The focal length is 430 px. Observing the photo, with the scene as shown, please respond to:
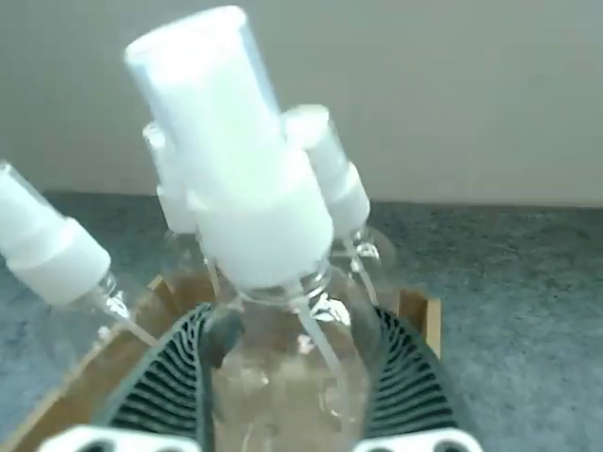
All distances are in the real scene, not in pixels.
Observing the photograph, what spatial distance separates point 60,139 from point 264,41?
0.805 ft

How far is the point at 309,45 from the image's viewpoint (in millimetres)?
318

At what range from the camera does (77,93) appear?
0.400 metres

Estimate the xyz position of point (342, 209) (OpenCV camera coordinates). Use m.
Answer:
(0.013, -0.005, 0.135)

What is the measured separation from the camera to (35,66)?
39.8cm

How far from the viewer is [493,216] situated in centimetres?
32.4

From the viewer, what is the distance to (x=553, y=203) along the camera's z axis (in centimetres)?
32.9

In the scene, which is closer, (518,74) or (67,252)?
(67,252)

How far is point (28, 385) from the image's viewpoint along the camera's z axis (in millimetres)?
244

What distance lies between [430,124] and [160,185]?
230 mm

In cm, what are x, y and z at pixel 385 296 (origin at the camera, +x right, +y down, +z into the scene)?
(3.3, 2.8, 16.8)

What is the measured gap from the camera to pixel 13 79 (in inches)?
16.23

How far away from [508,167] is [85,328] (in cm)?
30.3

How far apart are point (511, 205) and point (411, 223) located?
0.081 m

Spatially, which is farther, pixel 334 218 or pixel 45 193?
pixel 45 193

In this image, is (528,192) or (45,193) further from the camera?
(45,193)

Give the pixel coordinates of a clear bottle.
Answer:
[282,359]

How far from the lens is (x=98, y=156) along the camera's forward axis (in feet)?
1.424
